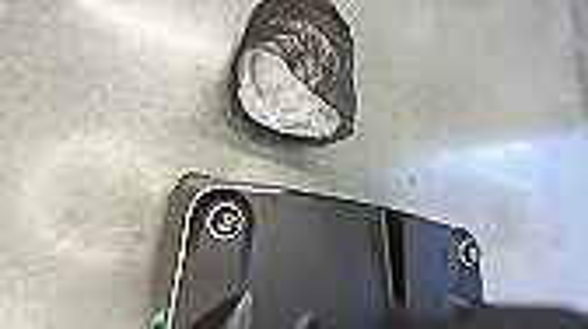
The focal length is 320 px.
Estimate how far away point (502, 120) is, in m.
1.31
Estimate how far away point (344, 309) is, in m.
0.58
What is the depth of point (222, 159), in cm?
78.2
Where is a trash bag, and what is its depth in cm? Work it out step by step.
Position in the image: (292, 82)
Opposite edges: (236, 71), (351, 71)
Apparent size = 351 - 236 = 115 px
True size ≈ 25.5 cm
Depth = focal length * true size / apparent size = 320 * 25.5 / 115 = 71.0 cm
